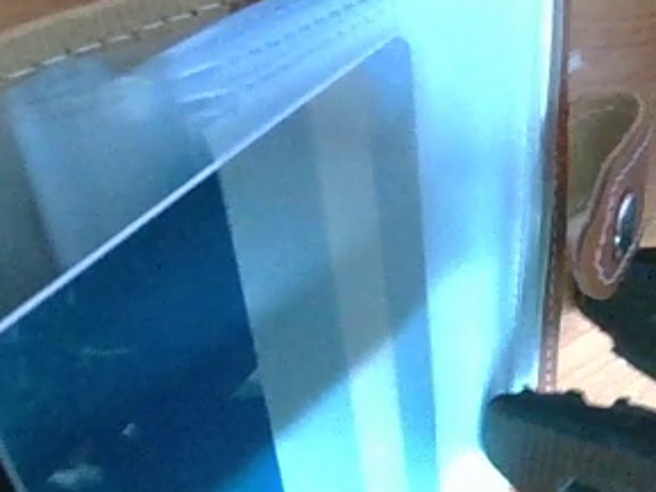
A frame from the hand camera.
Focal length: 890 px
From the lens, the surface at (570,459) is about 12.5 cm away.
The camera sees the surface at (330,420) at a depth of 10.7 cm.
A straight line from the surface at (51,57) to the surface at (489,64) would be 5.8 cm long.
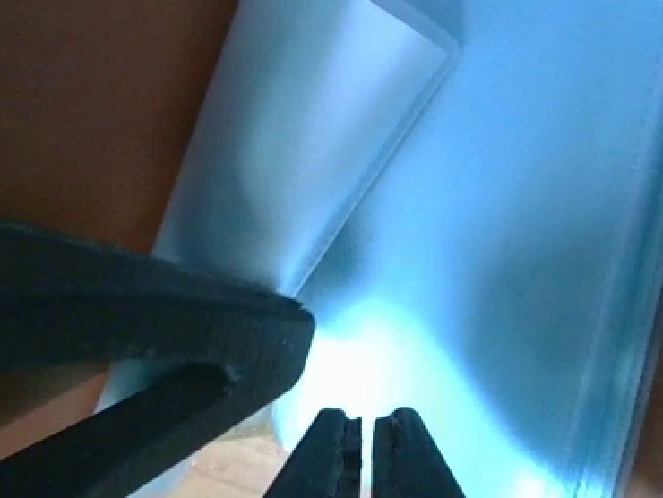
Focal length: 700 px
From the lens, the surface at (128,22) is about 10.0 cm away.
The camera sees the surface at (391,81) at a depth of 10.2 cm.
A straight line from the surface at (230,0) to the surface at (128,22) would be 1.9 cm long.
